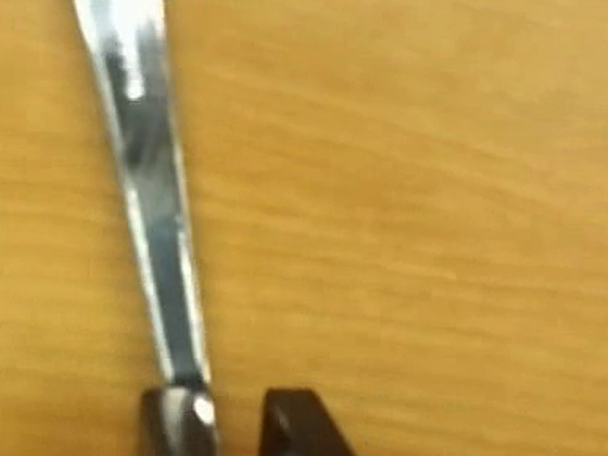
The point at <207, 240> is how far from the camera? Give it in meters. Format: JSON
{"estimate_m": 0.185}

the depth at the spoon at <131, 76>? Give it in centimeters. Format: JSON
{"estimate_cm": 17.8}

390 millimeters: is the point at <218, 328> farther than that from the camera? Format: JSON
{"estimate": false}

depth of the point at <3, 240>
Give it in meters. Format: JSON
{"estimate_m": 0.177}

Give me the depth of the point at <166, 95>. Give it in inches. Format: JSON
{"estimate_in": 7.0}

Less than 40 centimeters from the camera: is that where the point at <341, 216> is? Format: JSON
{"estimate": true}

